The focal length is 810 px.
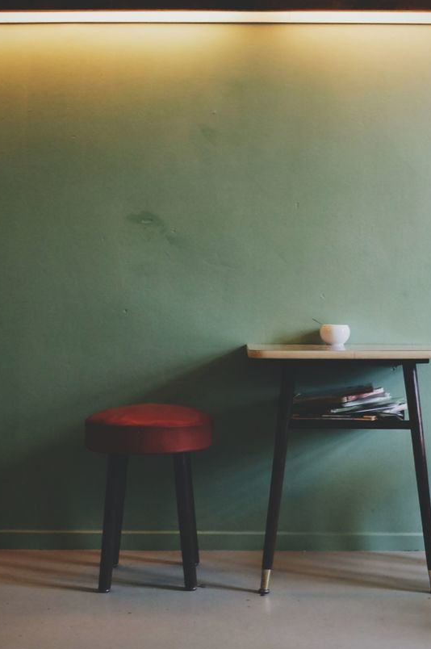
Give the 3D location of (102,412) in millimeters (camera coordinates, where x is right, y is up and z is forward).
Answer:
(-429, -332, 3103)

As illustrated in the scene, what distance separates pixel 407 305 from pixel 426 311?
84mm

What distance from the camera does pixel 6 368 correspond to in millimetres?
3507

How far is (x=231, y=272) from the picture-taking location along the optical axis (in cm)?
347

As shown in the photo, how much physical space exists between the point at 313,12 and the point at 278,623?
7.68 ft

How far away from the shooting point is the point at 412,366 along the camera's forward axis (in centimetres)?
297

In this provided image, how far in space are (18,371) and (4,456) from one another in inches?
14.4

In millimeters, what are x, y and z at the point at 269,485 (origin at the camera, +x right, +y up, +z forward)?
(228, -670, 3421)

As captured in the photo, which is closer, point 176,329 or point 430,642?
point 430,642

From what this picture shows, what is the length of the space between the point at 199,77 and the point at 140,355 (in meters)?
1.23

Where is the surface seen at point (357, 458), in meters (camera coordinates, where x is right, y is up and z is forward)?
(0.60, -0.57, 3.48)

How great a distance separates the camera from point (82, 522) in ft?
11.4

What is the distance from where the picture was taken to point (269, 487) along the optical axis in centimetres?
338

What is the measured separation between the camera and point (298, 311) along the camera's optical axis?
346 centimetres

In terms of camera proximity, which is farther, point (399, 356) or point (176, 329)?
point (176, 329)

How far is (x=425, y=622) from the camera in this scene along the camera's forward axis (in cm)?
268

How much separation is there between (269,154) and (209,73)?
438 mm

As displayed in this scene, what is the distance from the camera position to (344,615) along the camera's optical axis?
9.00 ft

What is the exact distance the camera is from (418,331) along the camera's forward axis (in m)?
3.46

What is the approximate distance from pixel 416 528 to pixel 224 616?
43.0 inches
